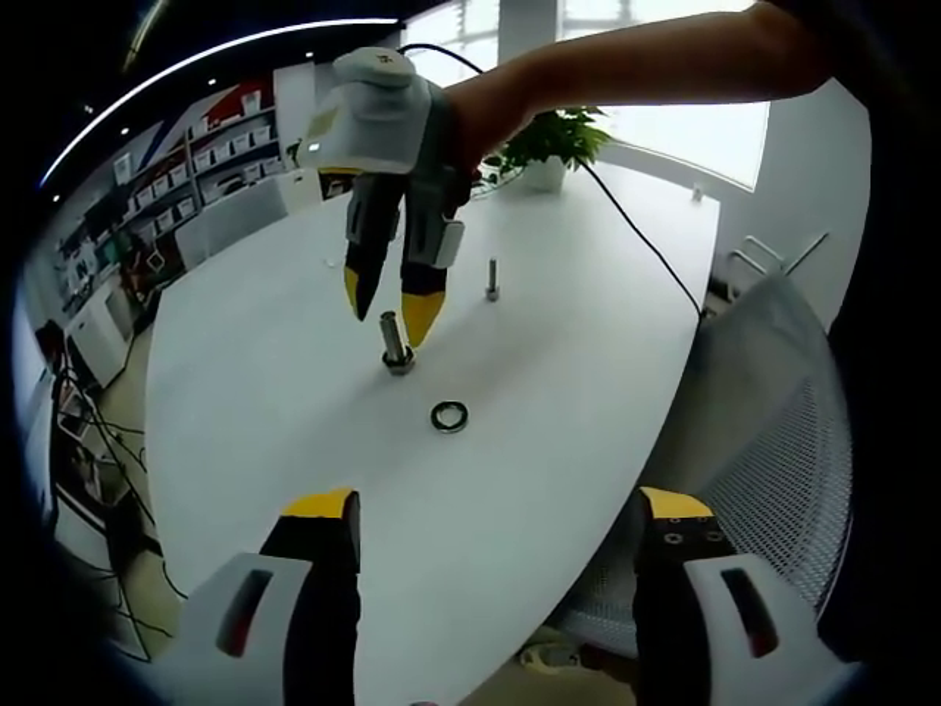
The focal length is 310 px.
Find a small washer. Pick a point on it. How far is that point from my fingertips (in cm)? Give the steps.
Where the fingertips would meet: at (496, 505), depth ≈ 11.6 cm
Small washer: at (446, 405), depth ≈ 28.7 cm
Forward = object depth − fingertip depth = 28.7 − 11.6 = 17.1 cm
Right of the fingertips ≈ -4.3 cm
Down from the fingertips ≈ -1.6 cm
Distance = √(forward² + right² + down²) = √(17.1² + (-4.3)² + (-1.6)²) = 17.7 cm
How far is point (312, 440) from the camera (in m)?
0.254
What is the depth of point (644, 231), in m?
0.660
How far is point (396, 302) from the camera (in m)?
0.412
